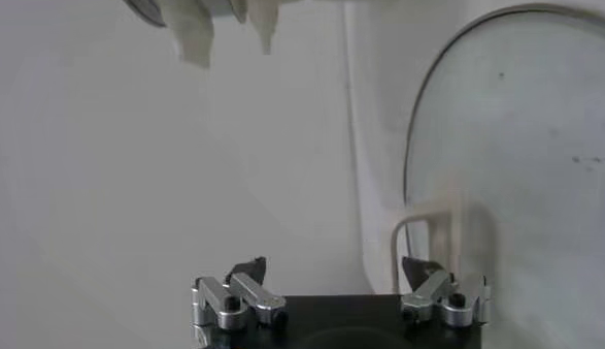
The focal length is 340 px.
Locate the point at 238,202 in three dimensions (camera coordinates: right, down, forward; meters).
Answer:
(-0.115, 0.052, 0.617)

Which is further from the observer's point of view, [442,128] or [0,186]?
[0,186]

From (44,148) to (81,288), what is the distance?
261 mm

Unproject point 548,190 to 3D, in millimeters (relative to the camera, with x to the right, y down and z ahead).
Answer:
(119, 8, 159)

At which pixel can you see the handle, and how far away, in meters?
(432, 223), 0.298 meters

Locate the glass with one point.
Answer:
(530, 166)

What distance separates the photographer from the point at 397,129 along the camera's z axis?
37.0 centimetres

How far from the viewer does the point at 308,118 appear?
0.59m

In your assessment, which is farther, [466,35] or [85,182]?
[85,182]

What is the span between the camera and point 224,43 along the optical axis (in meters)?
0.56

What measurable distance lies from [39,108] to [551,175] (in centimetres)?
68.2

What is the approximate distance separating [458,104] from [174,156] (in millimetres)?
485

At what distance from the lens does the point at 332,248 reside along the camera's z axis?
0.65 m

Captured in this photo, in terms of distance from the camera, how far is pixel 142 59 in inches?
21.80

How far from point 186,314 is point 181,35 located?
567 mm

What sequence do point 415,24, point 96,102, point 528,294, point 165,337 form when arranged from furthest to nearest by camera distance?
point 165,337, point 96,102, point 415,24, point 528,294

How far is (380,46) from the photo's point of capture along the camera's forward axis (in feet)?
1.29

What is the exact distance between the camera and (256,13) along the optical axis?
0.845ft

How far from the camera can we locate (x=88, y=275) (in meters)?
0.63
